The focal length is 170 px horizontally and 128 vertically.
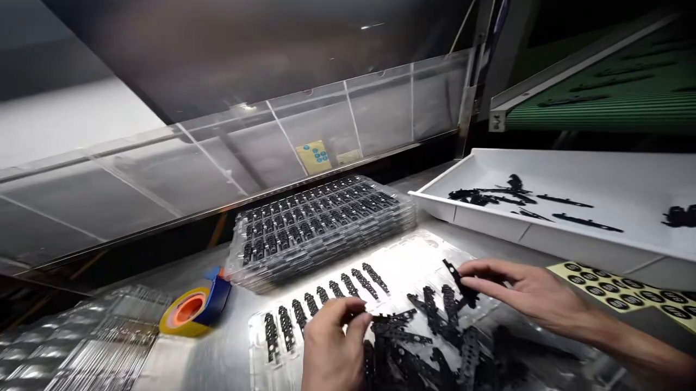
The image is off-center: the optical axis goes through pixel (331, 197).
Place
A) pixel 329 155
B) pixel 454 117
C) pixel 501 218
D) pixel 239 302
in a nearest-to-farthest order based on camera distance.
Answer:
pixel 501 218 → pixel 239 302 → pixel 329 155 → pixel 454 117

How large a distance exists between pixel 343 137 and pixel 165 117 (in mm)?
453

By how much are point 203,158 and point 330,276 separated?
53.1 centimetres

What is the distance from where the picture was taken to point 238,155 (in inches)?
19.49

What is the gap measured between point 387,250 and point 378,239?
0.162ft

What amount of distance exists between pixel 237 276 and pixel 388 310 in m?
0.317

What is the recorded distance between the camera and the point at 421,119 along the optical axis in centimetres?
60.1

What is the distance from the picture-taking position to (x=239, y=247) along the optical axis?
17.37 inches

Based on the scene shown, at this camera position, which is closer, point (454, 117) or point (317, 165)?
point (317, 165)

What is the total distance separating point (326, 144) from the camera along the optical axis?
544 millimetres

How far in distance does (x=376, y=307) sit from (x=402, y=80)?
782 mm

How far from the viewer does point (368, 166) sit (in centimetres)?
159.2

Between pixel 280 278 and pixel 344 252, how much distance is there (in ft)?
0.591

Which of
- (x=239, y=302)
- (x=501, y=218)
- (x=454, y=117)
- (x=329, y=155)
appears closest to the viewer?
(x=501, y=218)

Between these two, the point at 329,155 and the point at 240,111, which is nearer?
the point at 240,111

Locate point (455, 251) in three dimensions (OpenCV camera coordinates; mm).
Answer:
(282, 163, 389)

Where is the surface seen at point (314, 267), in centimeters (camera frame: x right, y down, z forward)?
(-4.5, 25.2, 46.2)

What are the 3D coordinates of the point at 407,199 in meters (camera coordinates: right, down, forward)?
(0.194, 0.007, 0.436)

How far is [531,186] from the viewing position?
499 millimetres

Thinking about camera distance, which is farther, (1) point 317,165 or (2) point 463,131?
(2) point 463,131

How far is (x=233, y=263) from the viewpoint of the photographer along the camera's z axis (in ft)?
1.267

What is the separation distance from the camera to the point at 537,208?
428 millimetres

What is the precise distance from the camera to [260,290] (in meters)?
0.419
